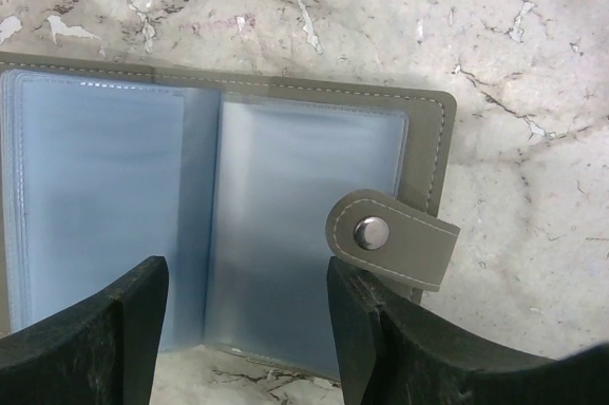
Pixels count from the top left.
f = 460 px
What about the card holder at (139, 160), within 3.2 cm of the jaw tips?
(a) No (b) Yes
(a)
